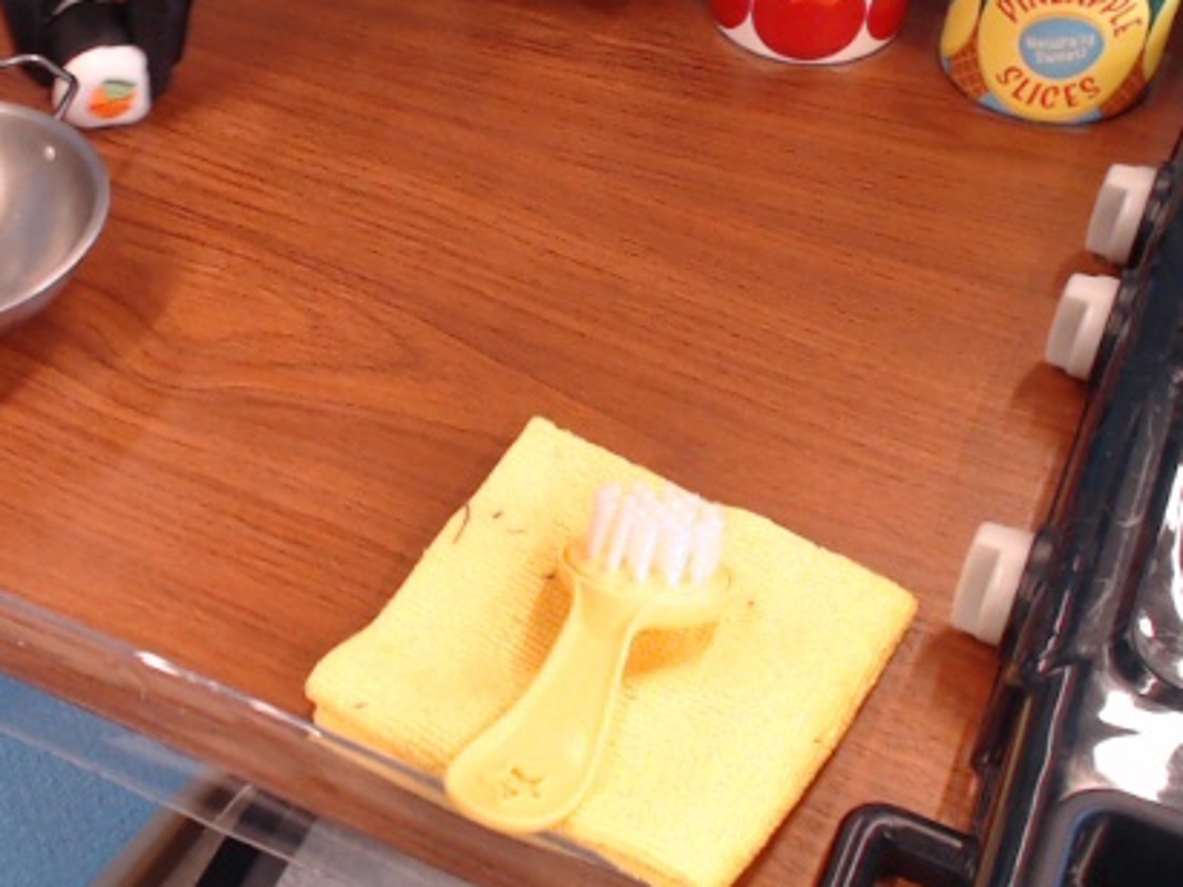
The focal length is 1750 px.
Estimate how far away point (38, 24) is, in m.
0.538
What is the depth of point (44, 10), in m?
0.541
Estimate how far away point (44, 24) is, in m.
0.543
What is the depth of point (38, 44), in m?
0.543
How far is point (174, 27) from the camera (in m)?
0.533
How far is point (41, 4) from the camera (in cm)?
53.7
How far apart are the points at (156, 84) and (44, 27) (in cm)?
3.8
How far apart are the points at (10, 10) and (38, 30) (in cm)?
1.0
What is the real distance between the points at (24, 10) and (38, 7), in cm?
0.5
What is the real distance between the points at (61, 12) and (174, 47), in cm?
4.7
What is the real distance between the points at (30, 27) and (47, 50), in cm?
1.2
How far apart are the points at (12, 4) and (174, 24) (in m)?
0.050
